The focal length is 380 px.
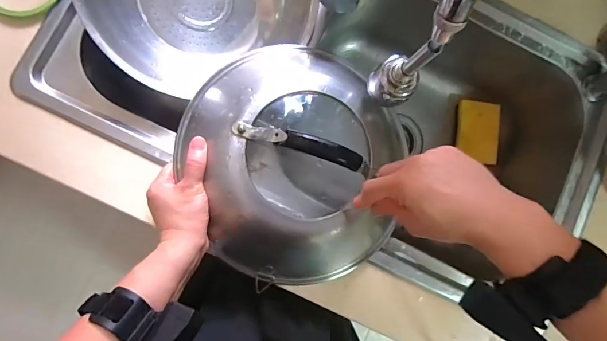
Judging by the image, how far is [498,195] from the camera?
316 millimetres

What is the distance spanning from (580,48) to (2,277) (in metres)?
1.693

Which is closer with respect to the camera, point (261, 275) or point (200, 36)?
point (261, 275)

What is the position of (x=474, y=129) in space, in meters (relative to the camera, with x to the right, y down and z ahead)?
(0.315, -0.076, 0.703)

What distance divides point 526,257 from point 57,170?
52.3 centimetres

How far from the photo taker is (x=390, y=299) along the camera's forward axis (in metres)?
0.514

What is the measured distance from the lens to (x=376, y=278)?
511mm

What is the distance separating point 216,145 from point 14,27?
12.16 inches

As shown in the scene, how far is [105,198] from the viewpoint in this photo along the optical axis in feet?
1.609

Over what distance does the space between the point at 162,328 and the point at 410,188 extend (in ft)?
0.813

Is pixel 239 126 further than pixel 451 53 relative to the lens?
No

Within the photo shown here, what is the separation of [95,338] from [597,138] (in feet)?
2.163

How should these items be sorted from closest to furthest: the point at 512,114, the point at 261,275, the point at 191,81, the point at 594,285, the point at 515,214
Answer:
1. the point at 594,285
2. the point at 515,214
3. the point at 261,275
4. the point at 191,81
5. the point at 512,114

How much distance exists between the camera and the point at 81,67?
0.494m

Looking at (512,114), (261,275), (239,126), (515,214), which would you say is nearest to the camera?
(515,214)

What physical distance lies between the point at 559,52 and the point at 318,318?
0.509 metres

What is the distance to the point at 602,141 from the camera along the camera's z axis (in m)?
0.542

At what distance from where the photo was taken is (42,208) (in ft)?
4.327

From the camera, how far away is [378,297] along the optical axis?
0.513 m

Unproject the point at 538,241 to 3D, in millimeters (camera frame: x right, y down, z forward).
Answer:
(176, 53, 289)

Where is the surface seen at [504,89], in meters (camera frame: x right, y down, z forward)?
(0.360, -0.146, 0.678)

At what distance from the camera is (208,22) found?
0.555 m

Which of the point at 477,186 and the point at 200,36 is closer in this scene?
the point at 477,186
